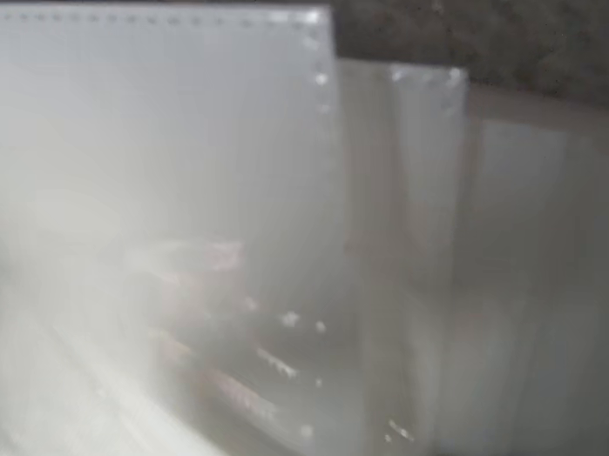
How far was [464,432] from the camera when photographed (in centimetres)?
10.0

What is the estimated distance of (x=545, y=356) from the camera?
9.1 cm

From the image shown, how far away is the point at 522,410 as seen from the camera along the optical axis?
0.10 meters

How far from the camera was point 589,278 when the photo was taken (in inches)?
3.35

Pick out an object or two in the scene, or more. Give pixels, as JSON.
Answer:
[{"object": "lifted page", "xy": [85, 144]}]

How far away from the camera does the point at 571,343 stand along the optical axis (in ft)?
0.29

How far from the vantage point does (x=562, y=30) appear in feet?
0.28

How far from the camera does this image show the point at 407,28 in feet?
0.31

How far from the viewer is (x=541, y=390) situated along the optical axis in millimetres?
93
